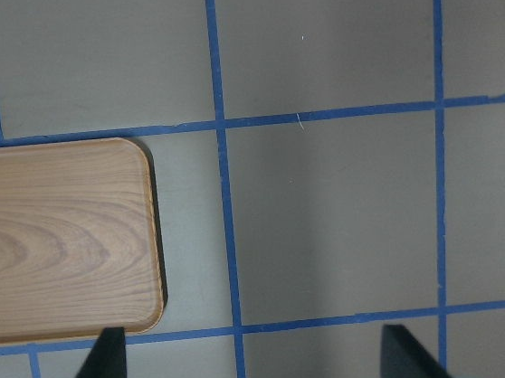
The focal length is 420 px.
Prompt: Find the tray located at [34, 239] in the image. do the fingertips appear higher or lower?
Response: lower

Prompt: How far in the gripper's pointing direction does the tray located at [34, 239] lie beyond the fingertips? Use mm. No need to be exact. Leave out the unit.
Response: 311

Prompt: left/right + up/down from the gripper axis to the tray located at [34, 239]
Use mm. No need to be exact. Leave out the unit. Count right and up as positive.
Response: -220, -36

